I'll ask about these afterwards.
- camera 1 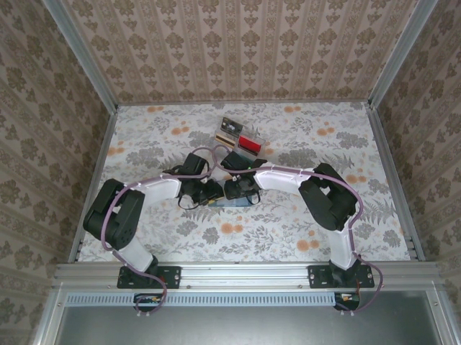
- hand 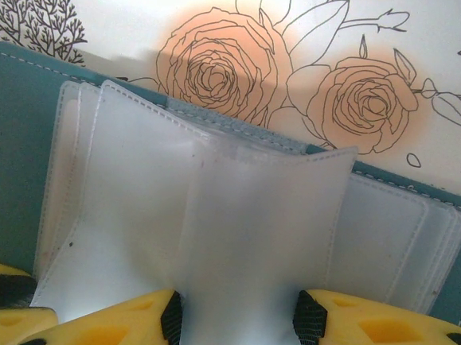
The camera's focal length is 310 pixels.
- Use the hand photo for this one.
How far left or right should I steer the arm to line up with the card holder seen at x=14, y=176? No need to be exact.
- left by 3 inches
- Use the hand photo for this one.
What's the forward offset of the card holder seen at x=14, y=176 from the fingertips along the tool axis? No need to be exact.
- 1 inch
